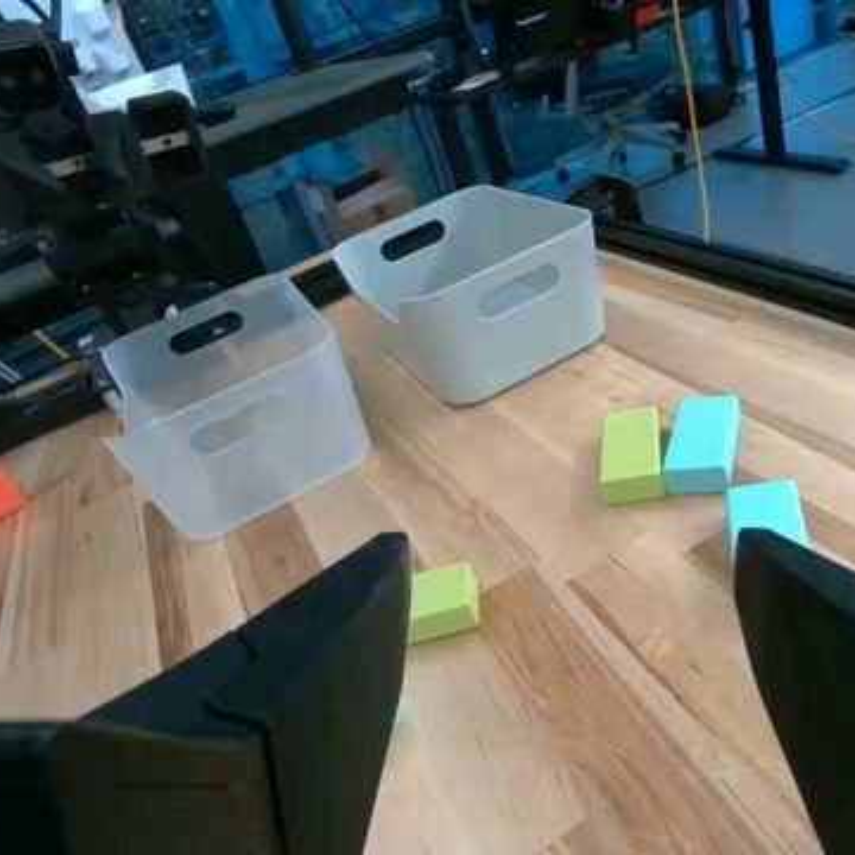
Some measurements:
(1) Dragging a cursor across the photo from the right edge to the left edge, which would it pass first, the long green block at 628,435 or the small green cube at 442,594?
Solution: The long green block
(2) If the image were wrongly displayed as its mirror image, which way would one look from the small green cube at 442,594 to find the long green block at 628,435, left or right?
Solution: Left
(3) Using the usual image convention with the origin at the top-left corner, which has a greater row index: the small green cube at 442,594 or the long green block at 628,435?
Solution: The small green cube
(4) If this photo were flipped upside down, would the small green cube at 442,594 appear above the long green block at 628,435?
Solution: Yes
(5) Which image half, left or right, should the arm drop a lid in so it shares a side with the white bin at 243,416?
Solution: Left
